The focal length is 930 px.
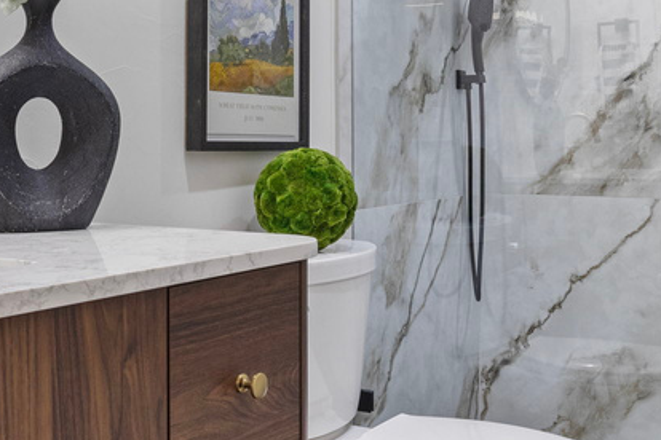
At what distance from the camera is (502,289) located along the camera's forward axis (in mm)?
2443

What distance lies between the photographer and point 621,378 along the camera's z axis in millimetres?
2375

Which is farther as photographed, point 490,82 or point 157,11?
point 490,82

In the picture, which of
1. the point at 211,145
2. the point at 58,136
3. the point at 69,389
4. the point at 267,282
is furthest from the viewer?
the point at 211,145

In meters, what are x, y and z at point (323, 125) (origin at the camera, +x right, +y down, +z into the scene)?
(-0.02, -0.24, 2.33)

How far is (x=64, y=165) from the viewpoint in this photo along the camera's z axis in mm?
1300

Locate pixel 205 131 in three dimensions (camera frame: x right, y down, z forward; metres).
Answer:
(-0.25, -0.18, 1.86)

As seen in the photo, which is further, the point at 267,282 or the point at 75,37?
the point at 75,37

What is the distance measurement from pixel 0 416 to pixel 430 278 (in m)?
1.75

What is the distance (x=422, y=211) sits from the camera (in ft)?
7.95

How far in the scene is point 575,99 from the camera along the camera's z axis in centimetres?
234

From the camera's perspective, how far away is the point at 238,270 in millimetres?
1033

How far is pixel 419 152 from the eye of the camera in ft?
7.89

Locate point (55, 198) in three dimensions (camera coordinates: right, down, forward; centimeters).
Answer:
(-38, -3, 127)

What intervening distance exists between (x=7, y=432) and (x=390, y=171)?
5.64 feet

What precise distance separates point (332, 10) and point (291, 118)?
391 millimetres

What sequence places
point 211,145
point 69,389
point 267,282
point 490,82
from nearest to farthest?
point 69,389
point 267,282
point 211,145
point 490,82

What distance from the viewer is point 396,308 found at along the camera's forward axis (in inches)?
94.3

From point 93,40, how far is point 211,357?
81 centimetres

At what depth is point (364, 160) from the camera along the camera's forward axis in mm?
2398

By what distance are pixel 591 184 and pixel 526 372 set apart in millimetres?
506

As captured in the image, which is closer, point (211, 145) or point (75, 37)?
point (75, 37)

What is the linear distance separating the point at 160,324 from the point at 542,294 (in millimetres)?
1652
